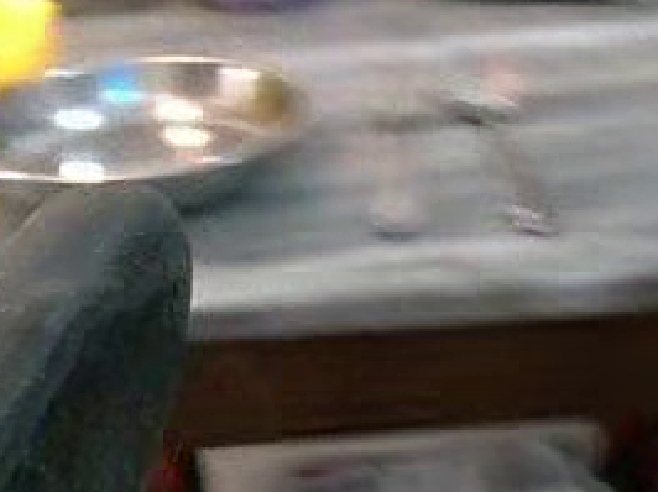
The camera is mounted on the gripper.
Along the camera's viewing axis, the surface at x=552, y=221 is 42 centimeters out.
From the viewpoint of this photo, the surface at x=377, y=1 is 75 centimeters away.
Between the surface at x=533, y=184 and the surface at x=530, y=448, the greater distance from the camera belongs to the surface at x=530, y=448.
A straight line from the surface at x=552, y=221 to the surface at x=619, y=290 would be 5 centimeters long.
